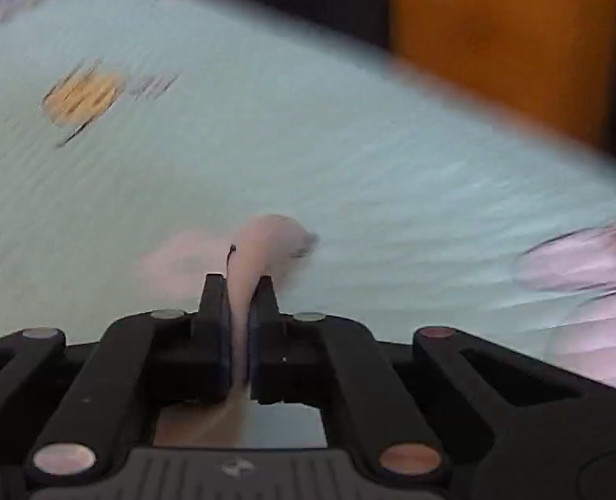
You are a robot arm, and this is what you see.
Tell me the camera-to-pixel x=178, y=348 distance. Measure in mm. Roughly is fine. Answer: 95
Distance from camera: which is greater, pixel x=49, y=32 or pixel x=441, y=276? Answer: pixel x=49, y=32
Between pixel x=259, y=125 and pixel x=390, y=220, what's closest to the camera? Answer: pixel x=390, y=220
